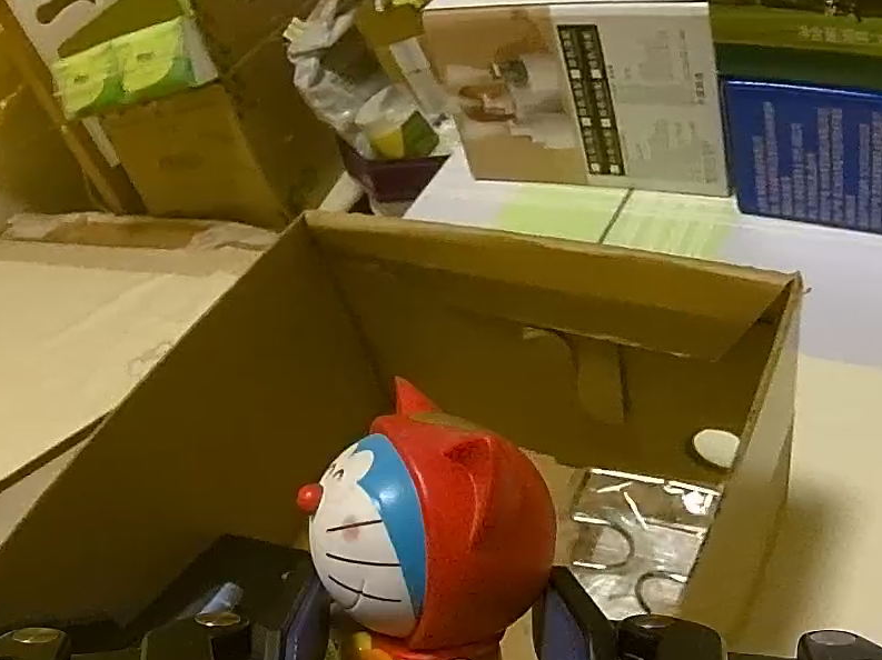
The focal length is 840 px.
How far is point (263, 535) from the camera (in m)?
0.372
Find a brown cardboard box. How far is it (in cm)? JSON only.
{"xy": [238, 146], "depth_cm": 109.1}
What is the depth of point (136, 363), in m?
1.023
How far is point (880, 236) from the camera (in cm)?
42.3
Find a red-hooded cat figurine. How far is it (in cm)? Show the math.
Position in the image: (429, 521)
Edges: (332, 603), (553, 554)
Size in pixels = √((553 − 332)² + (603 − 554)²) = 226 px
Real size ≈ 3.4 cm
Distance = focal length × real size ÷ size in pixels = 840 × 3.4 ÷ 226 = 12.6 cm
